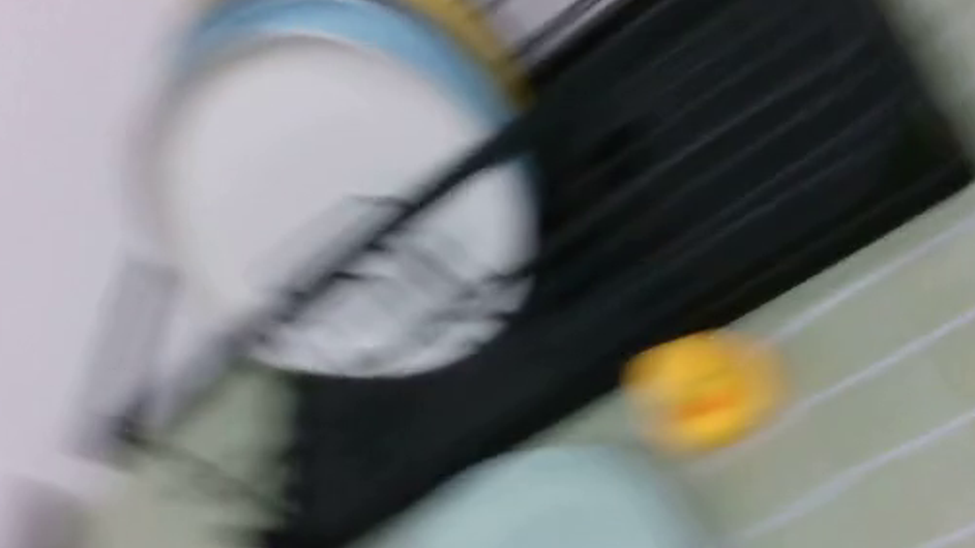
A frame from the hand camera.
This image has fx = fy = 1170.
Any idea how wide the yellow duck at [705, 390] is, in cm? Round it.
4 cm.
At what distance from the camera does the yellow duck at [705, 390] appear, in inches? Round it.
17 in.
